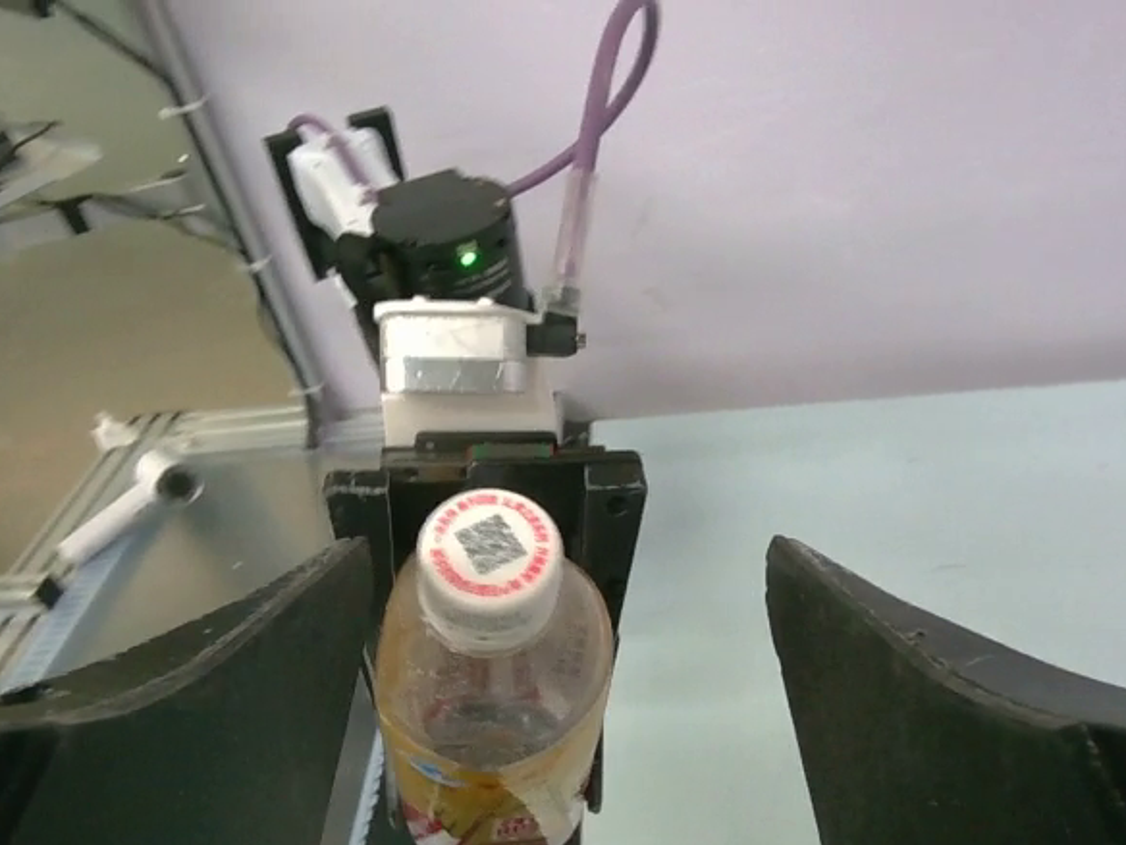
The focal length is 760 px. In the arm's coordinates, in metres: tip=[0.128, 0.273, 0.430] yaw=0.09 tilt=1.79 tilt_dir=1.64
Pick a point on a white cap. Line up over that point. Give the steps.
White cap: at (490, 550)
Where the gripper would land: (570, 577)
Error right in the image ≈ -0.016 m
Error up in the image ≈ 0.003 m
Image right, in the arm's axes = (cos(yaw), sin(yaw)) = (cos(0.09), sin(0.09)) = (0.996, 0.090)
Image up, in the arm's axes = (-sin(yaw), cos(yaw)) = (-0.090, 0.996)
Move = error right × image right + error up × image up = -0.016 × (0.996, 0.090) + 0.003 × (-0.090, 0.996) = (-0.016, 0.002) m
New position = tip + move = (0.128, 0.273) + (-0.016, 0.002) = (0.112, 0.275) m
Length of the move = √((-0.016)² + 0.002²) = 0.016 m
Lined up before the move (within 0.02 m)? 0.016 < 0.02, so yes
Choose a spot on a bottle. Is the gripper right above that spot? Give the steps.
Bottle: at (494, 651)
Where the gripper would land: (570, 577)
Error right in the image ≈ -0.017 m
Error up in the image ≈ -0.004 m
Image right, in the arm's axes = (cos(yaw), sin(yaw)) = (cos(0.09), sin(0.09)) = (0.996, 0.090)
Image up, in the arm's axes = (-sin(yaw), cos(yaw)) = (-0.090, 0.996)
Move = error right × image right + error up × image up = -0.017 × (0.996, 0.090) + (-0.004) × (-0.090, 0.996) = (-0.017, -0.006) m
New position = tip + move = (0.128, 0.273) + (-0.017, -0.006) = (0.111, 0.267) m
Length of the move = √((-0.017)² + (-0.006)²) = 0.018 m
Lined up (within 0.02 m)? 0.018 < 0.02, so yes
